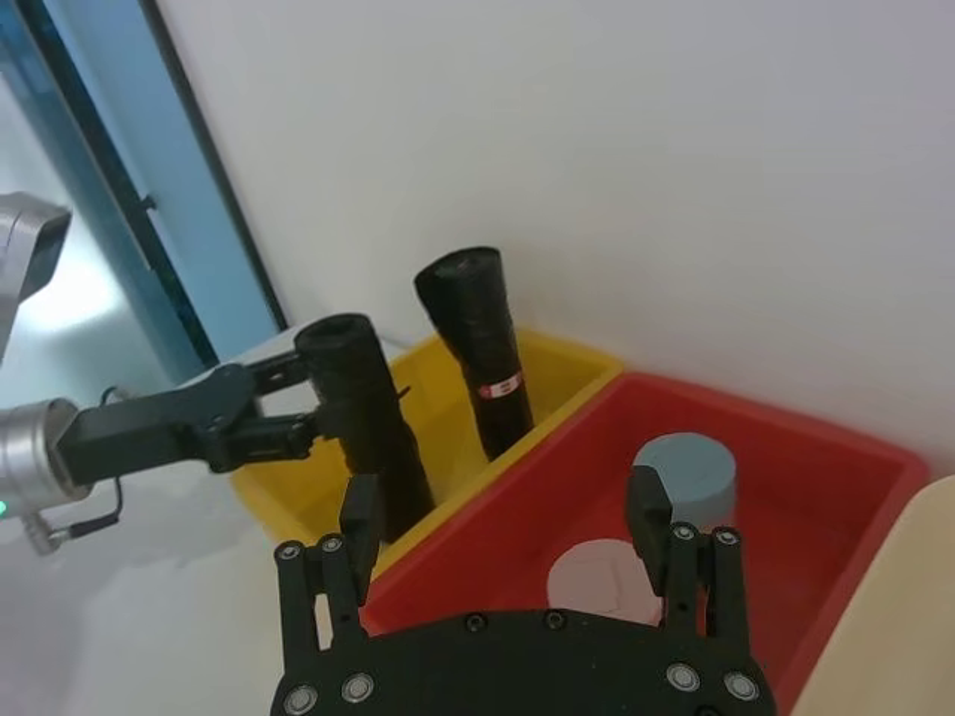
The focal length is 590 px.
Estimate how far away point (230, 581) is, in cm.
41.5
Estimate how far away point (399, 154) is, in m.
0.510
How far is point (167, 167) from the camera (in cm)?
103.5
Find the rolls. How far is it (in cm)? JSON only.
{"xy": [366, 410], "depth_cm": 34.6}
